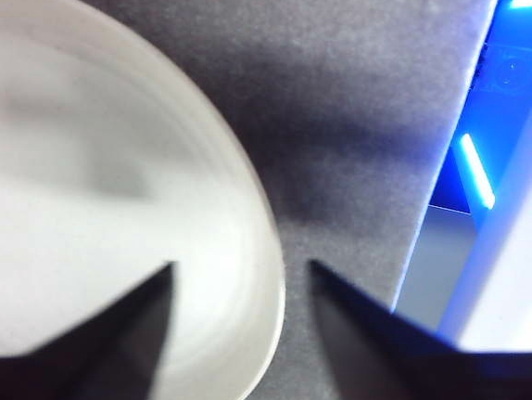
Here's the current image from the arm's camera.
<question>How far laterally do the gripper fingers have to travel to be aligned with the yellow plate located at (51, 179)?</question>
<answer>Left: 78 millimetres</answer>
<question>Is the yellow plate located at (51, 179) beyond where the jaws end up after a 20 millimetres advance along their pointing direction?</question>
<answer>Yes</answer>
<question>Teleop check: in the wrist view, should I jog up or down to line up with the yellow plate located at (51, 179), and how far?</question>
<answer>Up: 15 millimetres</answer>
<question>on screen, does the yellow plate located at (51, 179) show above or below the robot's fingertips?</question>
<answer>Above</answer>
